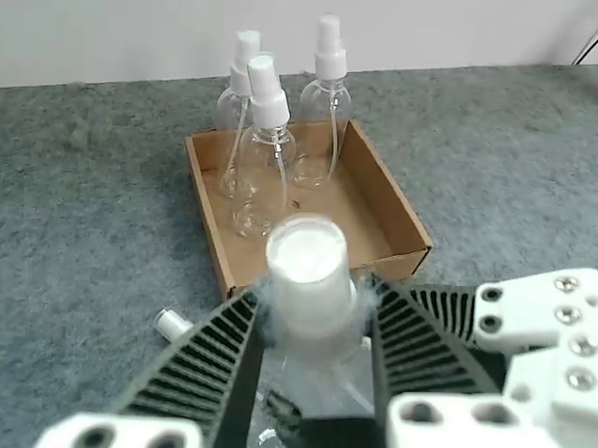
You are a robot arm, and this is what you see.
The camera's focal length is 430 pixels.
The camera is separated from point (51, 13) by 389 millimeters.
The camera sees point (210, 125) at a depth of 408 millimeters.
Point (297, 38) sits 464 millimeters from the camera.
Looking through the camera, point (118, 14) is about 404 millimeters away.
